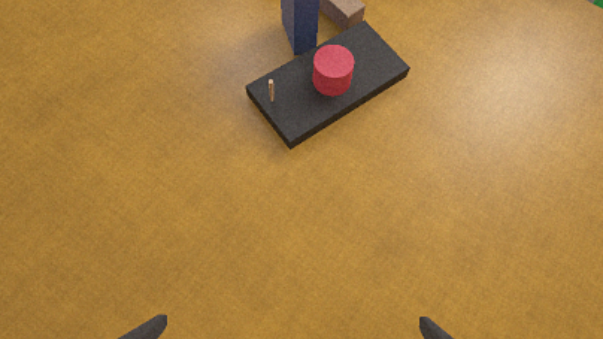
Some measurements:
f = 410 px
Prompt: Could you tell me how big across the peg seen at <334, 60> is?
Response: ~0.04 metres

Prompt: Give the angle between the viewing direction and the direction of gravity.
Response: ~23 deg

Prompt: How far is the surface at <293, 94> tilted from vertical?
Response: ~90 deg

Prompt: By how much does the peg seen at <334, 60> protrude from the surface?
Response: ~0.03 metres

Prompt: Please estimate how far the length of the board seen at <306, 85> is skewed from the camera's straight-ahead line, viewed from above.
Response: ~53 deg

